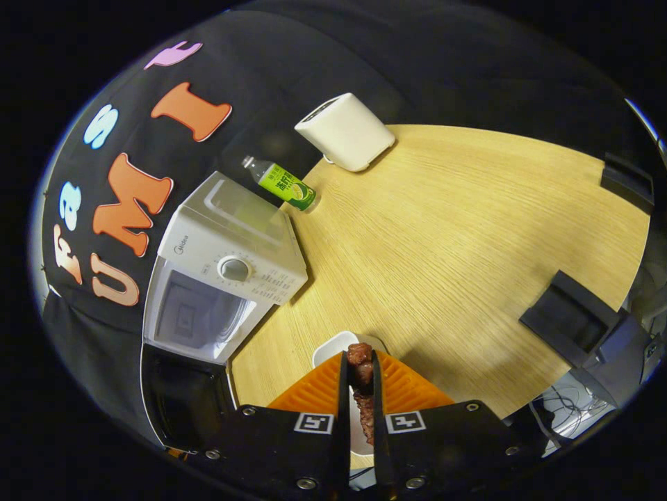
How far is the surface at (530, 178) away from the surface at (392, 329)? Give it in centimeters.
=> 23.9 cm
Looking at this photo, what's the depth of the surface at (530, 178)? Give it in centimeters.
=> 15.1 cm
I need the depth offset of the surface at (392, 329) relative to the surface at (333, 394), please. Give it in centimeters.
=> 11.4 cm
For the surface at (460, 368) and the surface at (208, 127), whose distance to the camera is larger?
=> the surface at (208, 127)
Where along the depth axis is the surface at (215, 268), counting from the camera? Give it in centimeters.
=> 26.3 cm
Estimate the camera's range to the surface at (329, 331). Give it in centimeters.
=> 26.6 cm
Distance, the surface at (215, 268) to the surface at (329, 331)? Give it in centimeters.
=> 17.8 cm
